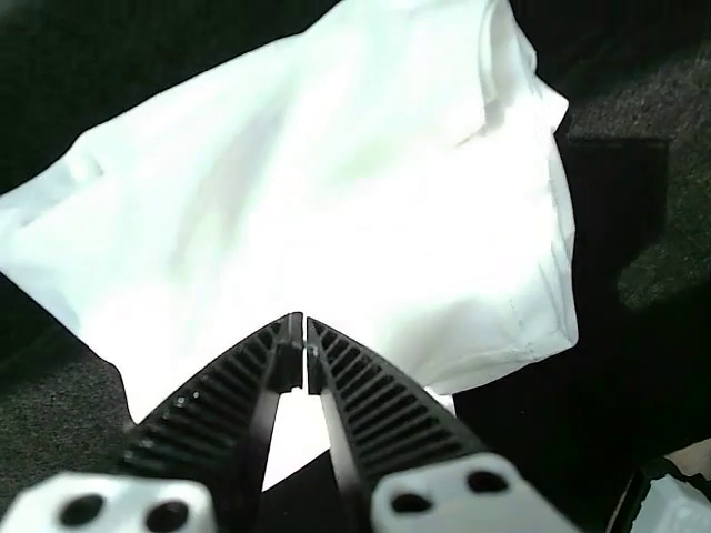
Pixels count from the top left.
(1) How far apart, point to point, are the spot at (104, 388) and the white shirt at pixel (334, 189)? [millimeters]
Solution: 122 mm.
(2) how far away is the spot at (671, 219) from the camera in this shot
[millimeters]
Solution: 173 mm.
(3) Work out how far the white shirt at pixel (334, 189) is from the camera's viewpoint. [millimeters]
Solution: 160 mm.
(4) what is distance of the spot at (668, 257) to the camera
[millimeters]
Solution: 178 mm.
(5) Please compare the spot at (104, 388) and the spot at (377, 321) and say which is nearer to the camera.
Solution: The spot at (377, 321).
